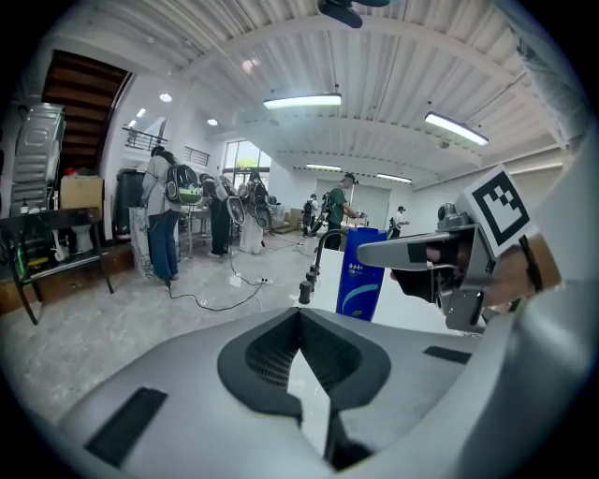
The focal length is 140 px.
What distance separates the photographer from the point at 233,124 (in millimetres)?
2462

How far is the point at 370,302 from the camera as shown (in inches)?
6.05

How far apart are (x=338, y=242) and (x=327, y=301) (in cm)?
187.4

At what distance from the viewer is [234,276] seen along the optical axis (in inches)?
67.65

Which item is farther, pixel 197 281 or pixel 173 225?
pixel 197 281

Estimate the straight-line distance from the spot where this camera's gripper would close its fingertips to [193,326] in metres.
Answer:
1.280

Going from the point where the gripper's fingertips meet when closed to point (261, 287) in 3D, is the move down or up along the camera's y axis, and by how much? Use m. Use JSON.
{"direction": "down", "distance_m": 0.517}

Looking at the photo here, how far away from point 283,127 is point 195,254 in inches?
132.76

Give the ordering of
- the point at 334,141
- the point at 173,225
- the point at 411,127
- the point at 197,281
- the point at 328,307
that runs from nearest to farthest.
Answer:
the point at 328,307, the point at 173,225, the point at 197,281, the point at 411,127, the point at 334,141

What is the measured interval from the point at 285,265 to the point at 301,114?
9.779 ft

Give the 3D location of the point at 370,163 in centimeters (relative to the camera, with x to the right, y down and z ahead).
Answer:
(231.3, -249.4, 405.5)

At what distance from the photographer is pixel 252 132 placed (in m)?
3.068

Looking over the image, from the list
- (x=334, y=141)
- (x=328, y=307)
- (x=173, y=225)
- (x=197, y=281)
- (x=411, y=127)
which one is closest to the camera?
(x=328, y=307)

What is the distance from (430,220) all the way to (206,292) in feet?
19.996

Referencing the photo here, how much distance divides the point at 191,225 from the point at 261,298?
1623 millimetres

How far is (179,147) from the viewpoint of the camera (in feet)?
4.982

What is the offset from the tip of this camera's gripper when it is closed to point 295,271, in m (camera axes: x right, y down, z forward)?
(-0.075, 0.448, 2.017)

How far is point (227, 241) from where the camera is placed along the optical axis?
2.273 m

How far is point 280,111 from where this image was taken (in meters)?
2.283

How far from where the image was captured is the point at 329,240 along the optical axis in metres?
2.455

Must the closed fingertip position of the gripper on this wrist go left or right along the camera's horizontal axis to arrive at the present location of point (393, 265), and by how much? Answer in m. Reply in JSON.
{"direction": "right", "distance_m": 0.086}

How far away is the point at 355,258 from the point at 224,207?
227.7cm

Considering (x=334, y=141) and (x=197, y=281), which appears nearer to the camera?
(x=197, y=281)

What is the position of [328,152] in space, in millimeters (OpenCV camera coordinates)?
(900, -2738, 4053)

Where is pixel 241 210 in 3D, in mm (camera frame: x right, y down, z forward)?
(-949, -478, 2213)

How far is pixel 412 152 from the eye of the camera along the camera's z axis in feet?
8.924

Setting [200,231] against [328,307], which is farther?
[200,231]
